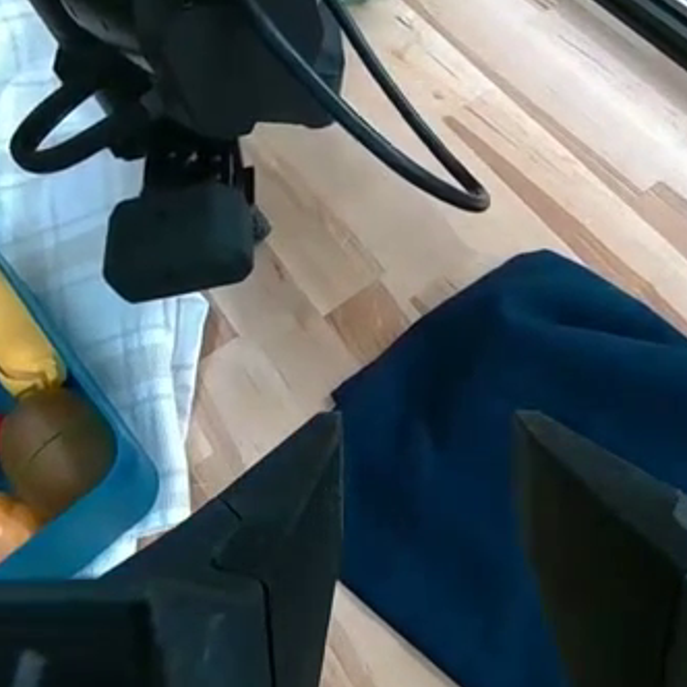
| sideways alignment to the banana at x=23, y=361 (mm; positive means right) | -178 |
| the banana at x=23, y=361 axial distance ahead of gripper (mm) | 198 |
